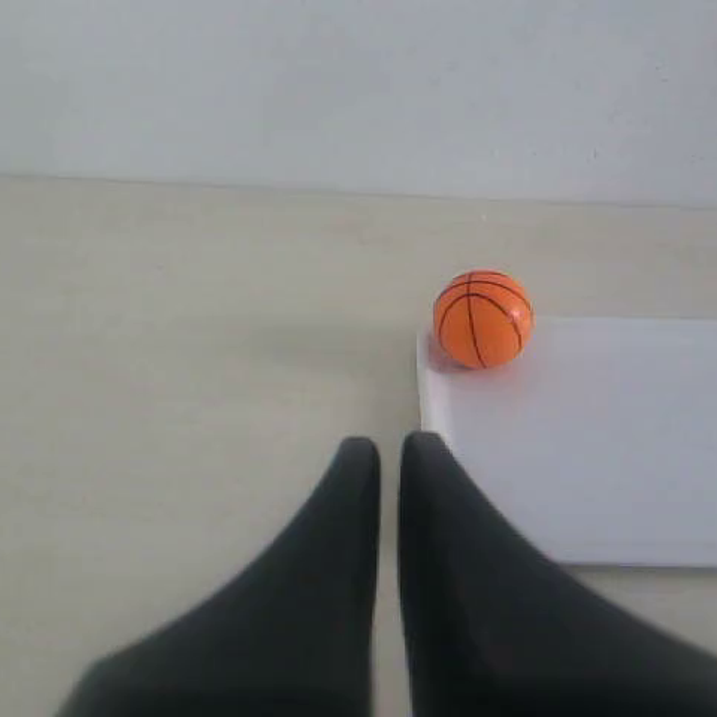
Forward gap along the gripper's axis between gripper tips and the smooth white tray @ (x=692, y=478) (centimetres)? approx. 22.9 cm
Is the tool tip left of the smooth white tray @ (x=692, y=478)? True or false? true
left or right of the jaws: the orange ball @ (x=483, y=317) right
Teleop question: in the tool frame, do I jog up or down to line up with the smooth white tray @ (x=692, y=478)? down
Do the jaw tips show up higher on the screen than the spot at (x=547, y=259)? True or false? false
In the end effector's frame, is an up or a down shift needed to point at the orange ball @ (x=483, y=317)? down
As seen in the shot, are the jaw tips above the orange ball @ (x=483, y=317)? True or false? false
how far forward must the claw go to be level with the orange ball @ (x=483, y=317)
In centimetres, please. approx. 29.4 cm
